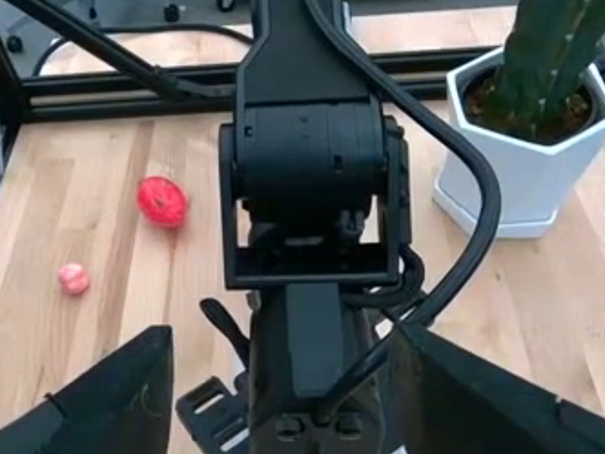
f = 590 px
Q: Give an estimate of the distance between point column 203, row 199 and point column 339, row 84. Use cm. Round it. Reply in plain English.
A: Best guess: 43 cm.
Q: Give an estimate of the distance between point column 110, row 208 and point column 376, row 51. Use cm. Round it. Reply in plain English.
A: Best guess: 41 cm.
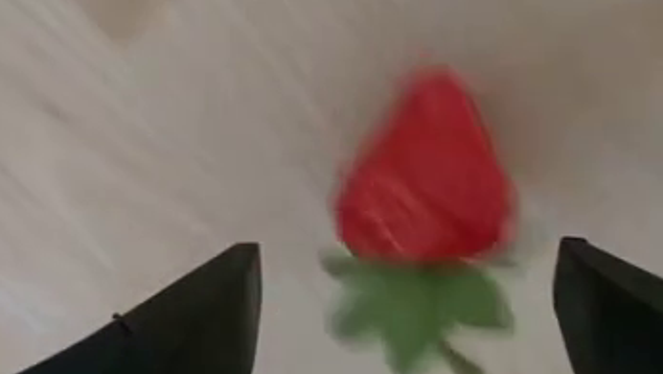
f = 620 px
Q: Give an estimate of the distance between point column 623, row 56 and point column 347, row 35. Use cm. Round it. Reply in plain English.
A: Best guess: 5 cm.
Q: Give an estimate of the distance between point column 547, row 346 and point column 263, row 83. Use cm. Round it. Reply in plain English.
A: Best guess: 9 cm.
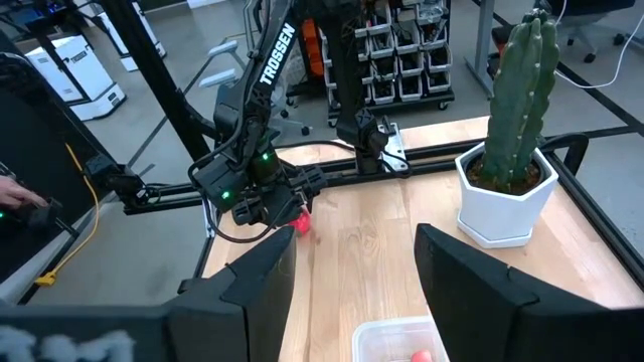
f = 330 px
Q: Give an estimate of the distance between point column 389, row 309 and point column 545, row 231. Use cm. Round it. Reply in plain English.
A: Best guess: 31 cm.
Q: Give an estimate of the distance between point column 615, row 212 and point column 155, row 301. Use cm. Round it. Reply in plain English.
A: Best guess: 225 cm.
